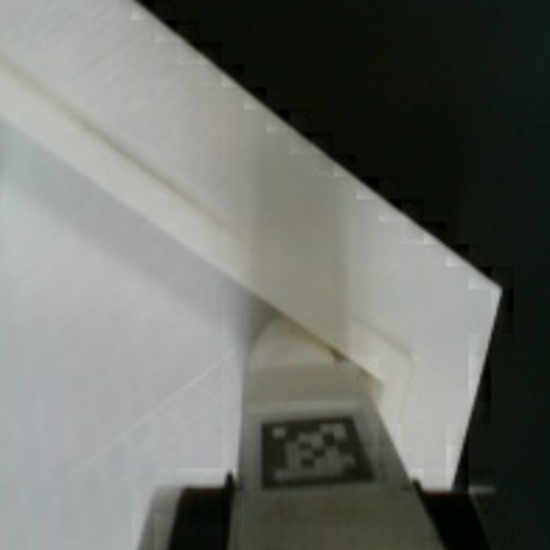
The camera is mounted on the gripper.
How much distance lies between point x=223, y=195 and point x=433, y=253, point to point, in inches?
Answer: 2.3 inches
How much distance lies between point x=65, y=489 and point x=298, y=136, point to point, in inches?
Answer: 4.0 inches
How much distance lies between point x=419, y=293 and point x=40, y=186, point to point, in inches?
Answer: 4.5 inches
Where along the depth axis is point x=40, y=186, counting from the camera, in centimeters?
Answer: 13.9 centimeters
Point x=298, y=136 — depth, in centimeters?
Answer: 11.8 centimeters
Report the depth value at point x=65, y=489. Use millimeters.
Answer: 150 millimeters
